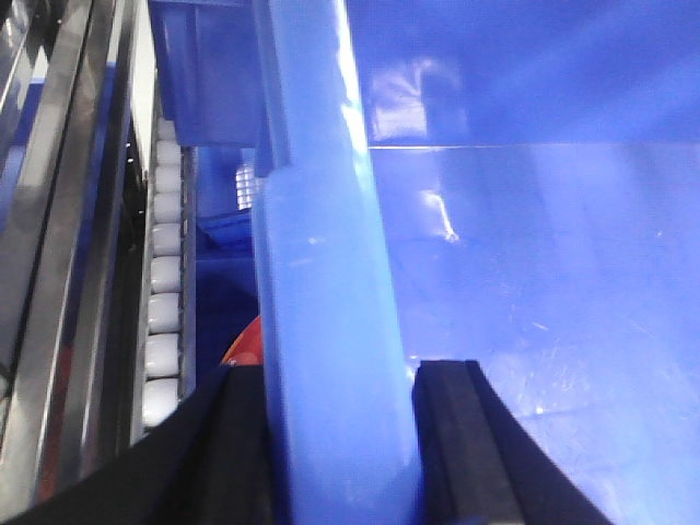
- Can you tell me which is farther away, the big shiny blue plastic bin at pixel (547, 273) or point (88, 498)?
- The big shiny blue plastic bin at pixel (547, 273)
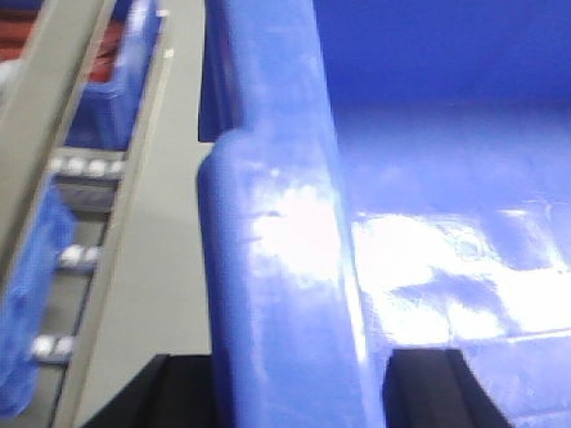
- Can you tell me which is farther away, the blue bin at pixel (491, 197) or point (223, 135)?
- The blue bin at pixel (491, 197)
